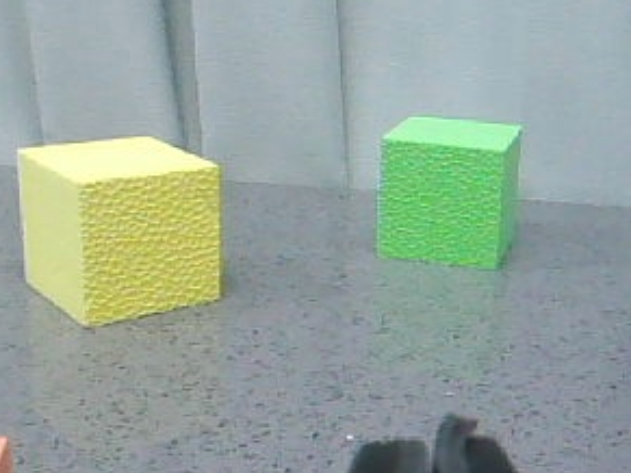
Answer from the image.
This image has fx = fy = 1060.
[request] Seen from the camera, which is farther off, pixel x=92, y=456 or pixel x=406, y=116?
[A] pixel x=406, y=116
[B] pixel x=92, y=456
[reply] [A] pixel x=406, y=116
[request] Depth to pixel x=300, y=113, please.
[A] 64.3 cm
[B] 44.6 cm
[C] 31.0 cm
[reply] [A] 64.3 cm
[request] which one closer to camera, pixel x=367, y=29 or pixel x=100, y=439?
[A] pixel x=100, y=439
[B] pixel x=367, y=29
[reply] [A] pixel x=100, y=439
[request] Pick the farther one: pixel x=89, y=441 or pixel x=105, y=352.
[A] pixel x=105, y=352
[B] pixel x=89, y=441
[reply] [A] pixel x=105, y=352
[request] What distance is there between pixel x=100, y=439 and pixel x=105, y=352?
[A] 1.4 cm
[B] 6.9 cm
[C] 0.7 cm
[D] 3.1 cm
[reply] [B] 6.9 cm
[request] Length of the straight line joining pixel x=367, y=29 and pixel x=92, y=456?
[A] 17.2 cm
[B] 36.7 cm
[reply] [B] 36.7 cm
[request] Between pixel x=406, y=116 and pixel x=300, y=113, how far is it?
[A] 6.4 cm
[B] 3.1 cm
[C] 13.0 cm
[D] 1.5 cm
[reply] [A] 6.4 cm
